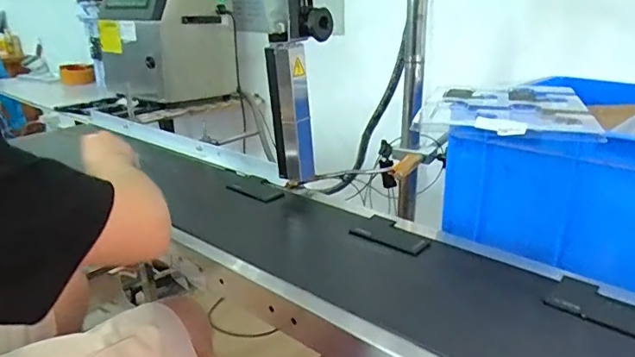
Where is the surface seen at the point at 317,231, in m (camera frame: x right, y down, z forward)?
(0.001, 0.090, 0.839)

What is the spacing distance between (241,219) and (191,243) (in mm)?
167

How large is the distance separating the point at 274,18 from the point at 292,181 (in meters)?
0.26

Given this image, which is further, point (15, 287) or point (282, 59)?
point (282, 59)

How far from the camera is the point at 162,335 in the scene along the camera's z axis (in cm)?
72.4

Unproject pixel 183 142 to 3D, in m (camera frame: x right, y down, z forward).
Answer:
(-0.284, -0.076, 1.046)

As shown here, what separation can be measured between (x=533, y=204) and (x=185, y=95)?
1883 mm

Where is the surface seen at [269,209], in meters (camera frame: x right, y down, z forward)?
(-0.079, 0.050, 0.812)

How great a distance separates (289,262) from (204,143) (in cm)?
34.6

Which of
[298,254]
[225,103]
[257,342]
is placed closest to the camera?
[298,254]

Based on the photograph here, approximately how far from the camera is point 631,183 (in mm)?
645

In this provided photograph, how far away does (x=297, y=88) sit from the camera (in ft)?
2.60

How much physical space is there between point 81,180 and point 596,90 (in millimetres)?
1087

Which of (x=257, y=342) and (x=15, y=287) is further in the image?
(x=257, y=342)

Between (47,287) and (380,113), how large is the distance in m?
0.89

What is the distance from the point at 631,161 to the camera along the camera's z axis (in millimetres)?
629

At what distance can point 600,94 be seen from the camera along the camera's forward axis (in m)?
1.11

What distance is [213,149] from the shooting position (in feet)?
3.43

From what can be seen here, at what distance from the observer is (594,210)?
0.69 meters

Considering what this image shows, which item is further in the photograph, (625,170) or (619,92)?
(619,92)

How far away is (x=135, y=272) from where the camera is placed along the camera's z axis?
1.79m

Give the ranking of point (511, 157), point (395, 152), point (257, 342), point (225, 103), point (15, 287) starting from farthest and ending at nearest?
point (225, 103) > point (257, 342) > point (395, 152) > point (511, 157) > point (15, 287)

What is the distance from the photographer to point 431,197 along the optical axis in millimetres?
1141
